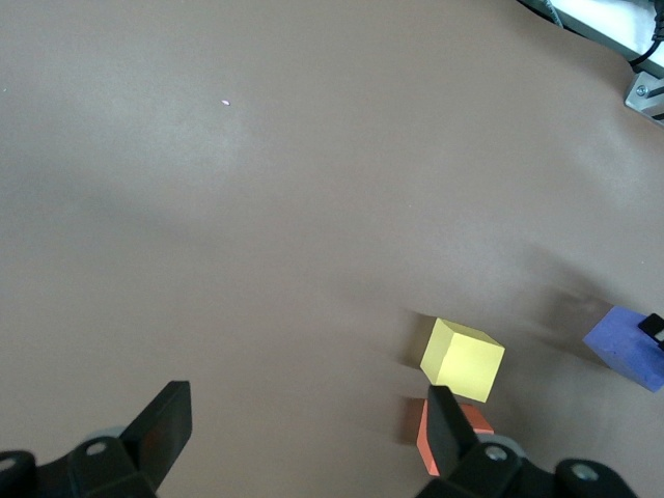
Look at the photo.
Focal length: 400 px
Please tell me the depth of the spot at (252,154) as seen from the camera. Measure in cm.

From the viewpoint of this photo, the spot at (252,154) is 44.6 cm away.

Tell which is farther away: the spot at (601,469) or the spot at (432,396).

For the spot at (601,469) versus the spot at (432,396), the deeper object is the spot at (432,396).

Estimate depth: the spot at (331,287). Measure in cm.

In camera coordinates, the spot at (331,287) has a depth of 46.7 cm.

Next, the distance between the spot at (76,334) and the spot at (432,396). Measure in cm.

From the spot at (76,334) to the spot at (432,396) it is 45.9 cm.

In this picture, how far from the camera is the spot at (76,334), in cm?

Along the camera's viewing axis, the spot at (76,334) is 45.8 cm out.

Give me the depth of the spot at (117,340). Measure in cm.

Looking through the camera, the spot at (117,340) is about 46.1 cm away.

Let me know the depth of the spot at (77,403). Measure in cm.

The spot at (77,403) is at a depth of 46.6 cm.

